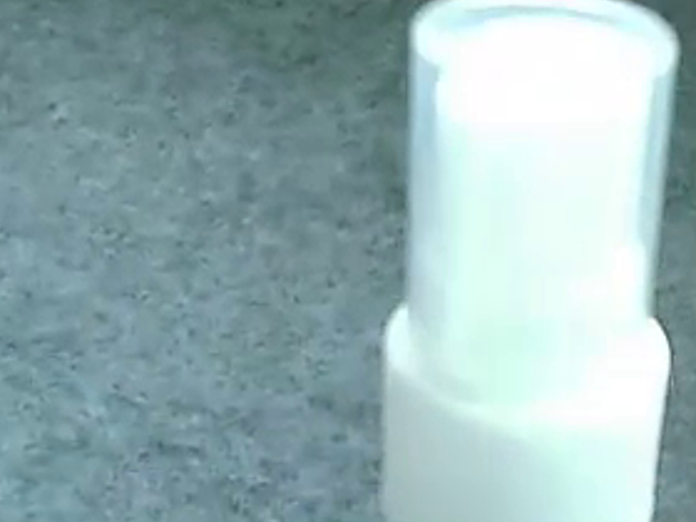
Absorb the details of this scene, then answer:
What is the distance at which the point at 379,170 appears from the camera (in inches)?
14.28

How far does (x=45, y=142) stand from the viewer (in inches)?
15.80

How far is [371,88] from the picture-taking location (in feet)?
1.266

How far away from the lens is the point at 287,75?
398 millimetres

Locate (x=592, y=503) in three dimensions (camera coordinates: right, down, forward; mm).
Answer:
(19, 19, 85)

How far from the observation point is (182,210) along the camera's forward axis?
0.370 meters

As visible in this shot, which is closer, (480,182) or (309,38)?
(480,182)

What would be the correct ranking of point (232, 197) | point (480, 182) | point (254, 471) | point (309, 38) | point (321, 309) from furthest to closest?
point (309, 38), point (232, 197), point (321, 309), point (254, 471), point (480, 182)

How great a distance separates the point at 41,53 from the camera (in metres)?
0.429

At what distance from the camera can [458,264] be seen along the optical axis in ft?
0.261

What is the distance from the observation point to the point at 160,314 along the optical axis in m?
0.346

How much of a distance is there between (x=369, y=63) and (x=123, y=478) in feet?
0.534

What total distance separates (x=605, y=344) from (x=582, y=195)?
12 mm

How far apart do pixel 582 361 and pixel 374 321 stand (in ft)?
0.810

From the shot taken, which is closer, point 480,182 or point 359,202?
point 480,182

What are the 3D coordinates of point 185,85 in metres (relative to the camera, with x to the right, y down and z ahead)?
(-0.053, -0.058, 0.404)

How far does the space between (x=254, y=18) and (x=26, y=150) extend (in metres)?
0.089

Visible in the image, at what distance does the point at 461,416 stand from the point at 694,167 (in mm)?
274

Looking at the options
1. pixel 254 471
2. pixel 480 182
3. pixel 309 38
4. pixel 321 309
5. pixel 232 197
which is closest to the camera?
pixel 480 182

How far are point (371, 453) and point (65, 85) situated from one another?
7.39 inches

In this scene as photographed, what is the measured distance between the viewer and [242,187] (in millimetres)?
370

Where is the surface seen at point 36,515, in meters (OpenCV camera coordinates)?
(-0.082, 0.068, 0.313)
